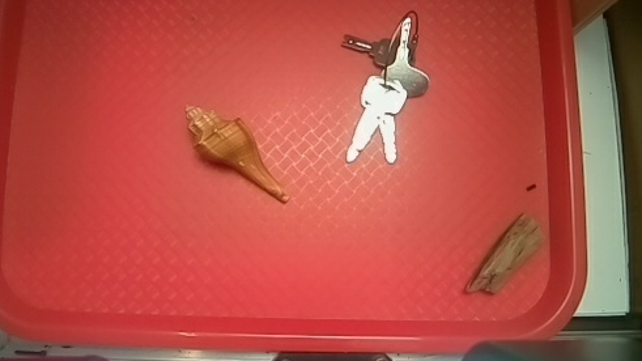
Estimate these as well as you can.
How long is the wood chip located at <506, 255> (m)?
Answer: 0.062 metres
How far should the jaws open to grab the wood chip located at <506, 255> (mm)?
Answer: 22 millimetres
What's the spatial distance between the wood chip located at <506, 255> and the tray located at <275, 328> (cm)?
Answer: 16.3 centimetres
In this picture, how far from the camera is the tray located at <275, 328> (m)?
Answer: 0.282 metres
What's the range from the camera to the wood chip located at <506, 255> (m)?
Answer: 0.285 metres
